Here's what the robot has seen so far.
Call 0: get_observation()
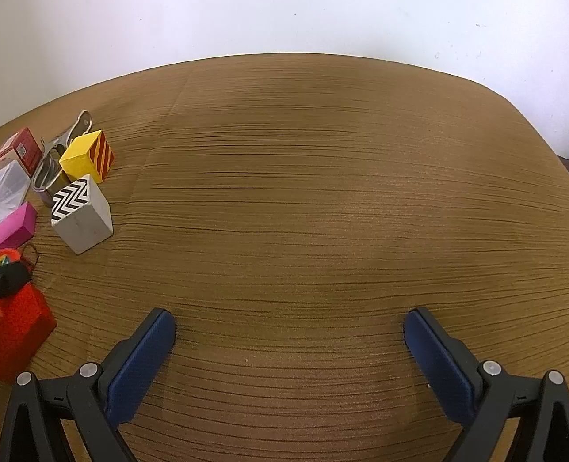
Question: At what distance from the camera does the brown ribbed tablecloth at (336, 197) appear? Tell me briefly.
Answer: Maybe 15.3 cm.

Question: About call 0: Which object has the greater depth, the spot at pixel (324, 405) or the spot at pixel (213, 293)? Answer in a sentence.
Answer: The farther one is the spot at pixel (213, 293).

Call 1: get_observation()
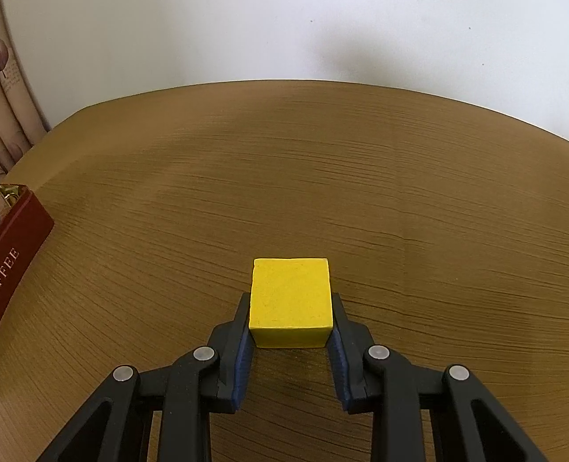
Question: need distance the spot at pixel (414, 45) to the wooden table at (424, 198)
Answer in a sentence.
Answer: My estimate is 23.0 cm.

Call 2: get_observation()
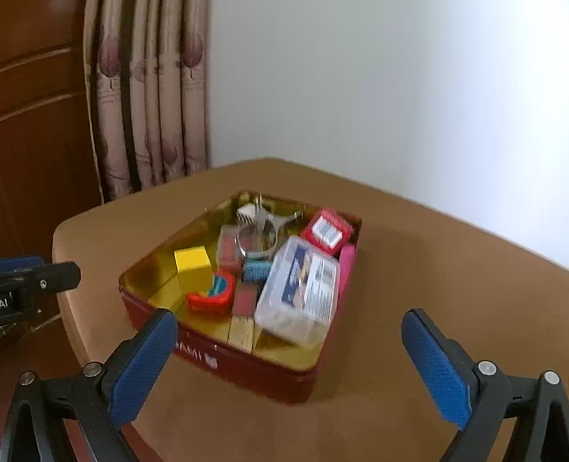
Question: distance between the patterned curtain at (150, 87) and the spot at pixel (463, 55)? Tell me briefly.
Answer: Just about 90.1 cm.

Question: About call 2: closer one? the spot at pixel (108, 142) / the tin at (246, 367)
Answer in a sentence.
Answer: It looks like the tin at (246, 367) is nearer.

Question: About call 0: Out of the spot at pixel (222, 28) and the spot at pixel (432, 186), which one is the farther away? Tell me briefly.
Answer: The spot at pixel (222, 28).

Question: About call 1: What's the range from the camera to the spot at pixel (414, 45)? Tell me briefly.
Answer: 27.1 cm or so.

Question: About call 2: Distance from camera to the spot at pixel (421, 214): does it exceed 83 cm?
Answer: no

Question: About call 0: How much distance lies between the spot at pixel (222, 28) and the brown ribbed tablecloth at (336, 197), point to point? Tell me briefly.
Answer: Just about 32.2 cm.

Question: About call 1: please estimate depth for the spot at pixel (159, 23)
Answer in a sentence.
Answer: Its depth is about 33.7 cm.

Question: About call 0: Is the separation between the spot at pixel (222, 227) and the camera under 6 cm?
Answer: no

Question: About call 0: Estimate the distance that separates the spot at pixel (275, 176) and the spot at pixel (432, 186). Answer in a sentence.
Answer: The distance is about 10.1 cm.

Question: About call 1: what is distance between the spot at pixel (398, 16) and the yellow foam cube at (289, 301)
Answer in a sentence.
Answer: It's about 36.4 cm.

